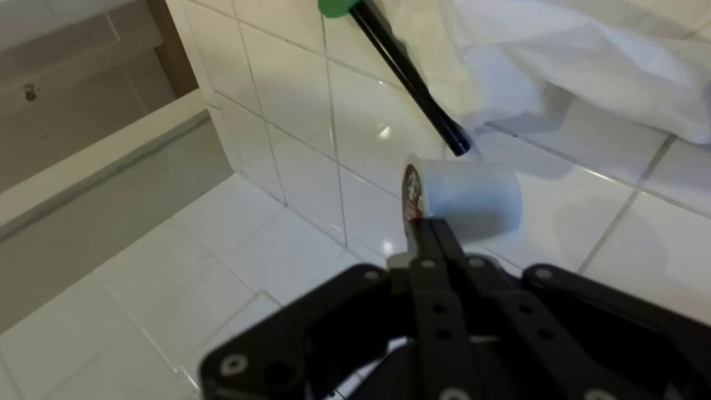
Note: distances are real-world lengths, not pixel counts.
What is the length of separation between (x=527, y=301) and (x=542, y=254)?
197 millimetres

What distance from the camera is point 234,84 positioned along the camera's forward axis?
1.451ft

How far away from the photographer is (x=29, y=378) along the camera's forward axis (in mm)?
424

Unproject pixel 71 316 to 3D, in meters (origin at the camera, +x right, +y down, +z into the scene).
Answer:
(-0.326, 0.132, 0.466)

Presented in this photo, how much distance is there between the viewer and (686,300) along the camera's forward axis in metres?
0.224

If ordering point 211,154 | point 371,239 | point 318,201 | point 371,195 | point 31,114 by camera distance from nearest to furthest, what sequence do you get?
point 371,195, point 371,239, point 318,201, point 211,154, point 31,114

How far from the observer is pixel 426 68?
23.8 cm

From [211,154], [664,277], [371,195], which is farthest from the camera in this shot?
[211,154]

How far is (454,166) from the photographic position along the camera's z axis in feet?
0.601

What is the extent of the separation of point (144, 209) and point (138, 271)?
0.106 metres

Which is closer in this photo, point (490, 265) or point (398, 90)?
point (490, 265)

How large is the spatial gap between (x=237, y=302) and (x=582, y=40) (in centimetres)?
41.7

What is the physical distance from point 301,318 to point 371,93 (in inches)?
9.00

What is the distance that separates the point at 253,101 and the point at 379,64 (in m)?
0.203

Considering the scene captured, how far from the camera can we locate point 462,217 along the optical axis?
0.174 meters

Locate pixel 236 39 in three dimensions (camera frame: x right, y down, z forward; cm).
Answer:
(-11.4, -15.3, 38.5)

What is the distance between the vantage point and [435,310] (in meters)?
0.097

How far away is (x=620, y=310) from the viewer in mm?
103

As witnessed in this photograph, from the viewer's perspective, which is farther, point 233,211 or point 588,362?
point 233,211

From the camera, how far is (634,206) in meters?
0.213

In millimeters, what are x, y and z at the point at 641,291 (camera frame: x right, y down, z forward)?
(169, 54, 242)

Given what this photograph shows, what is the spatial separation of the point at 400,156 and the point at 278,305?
23.4cm

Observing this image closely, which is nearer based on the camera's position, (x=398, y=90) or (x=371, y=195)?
(x=398, y=90)
